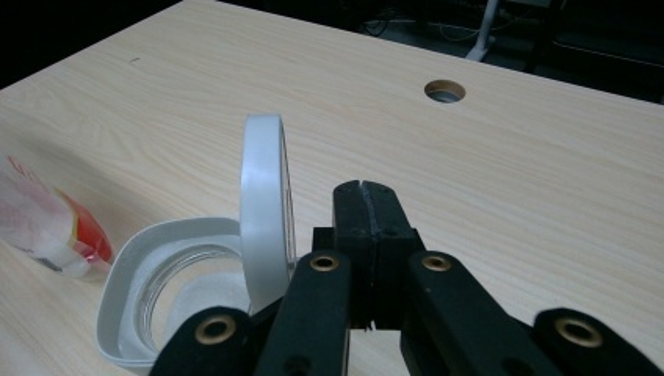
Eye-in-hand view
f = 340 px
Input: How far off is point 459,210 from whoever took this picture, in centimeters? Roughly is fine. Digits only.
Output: 31
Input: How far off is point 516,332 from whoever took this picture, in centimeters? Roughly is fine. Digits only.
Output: 5
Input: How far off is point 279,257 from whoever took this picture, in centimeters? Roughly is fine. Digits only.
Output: 8
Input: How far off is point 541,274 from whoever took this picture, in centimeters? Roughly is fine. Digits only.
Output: 26
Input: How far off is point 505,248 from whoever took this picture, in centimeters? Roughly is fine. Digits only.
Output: 28
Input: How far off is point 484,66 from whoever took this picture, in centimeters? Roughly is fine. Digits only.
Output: 45
